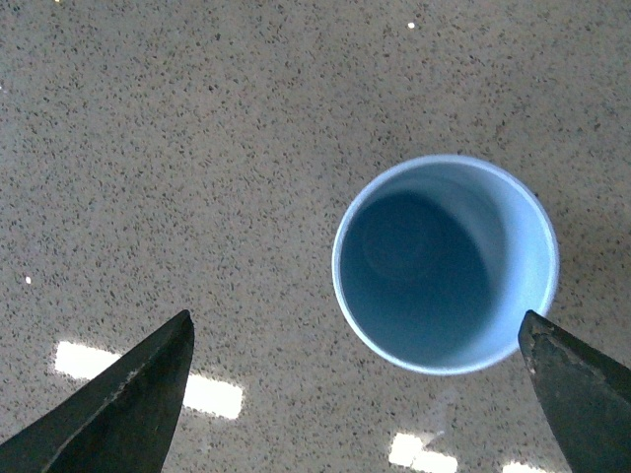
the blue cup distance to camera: 24 cm
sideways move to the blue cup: right: 7 cm
